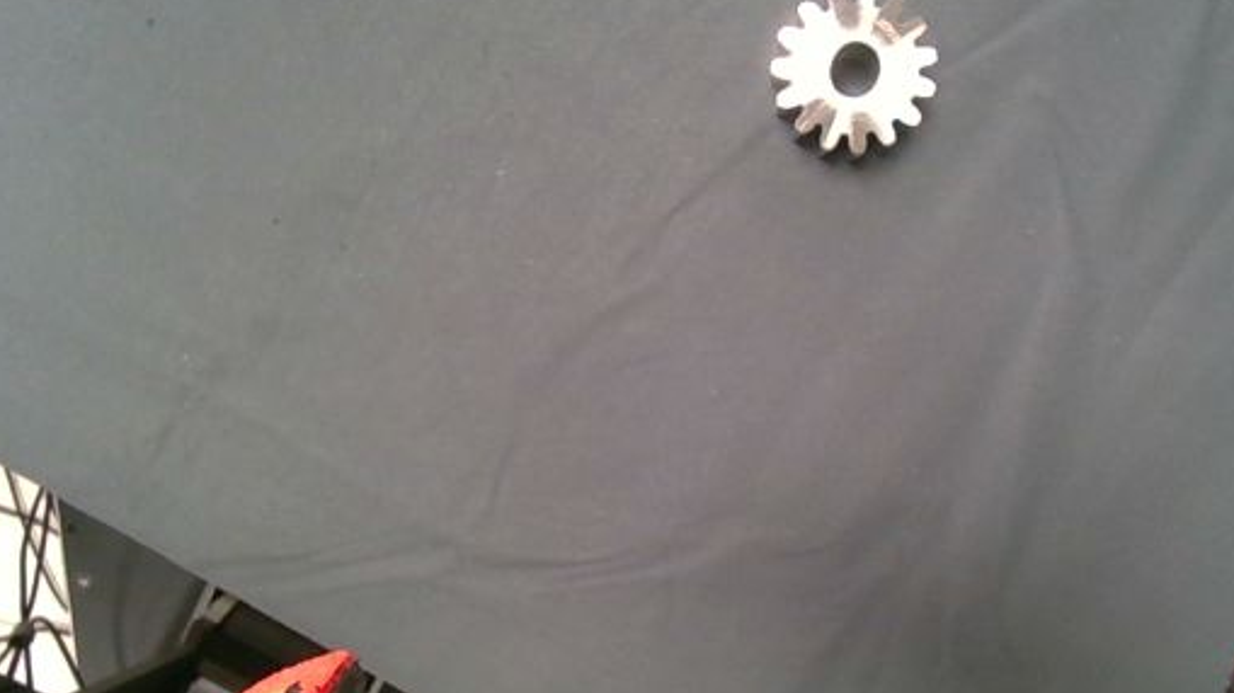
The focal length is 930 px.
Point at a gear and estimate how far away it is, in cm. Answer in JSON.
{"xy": [849, 71], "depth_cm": 30.2}
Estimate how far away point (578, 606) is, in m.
0.364
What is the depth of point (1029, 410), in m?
0.343
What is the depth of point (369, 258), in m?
0.335
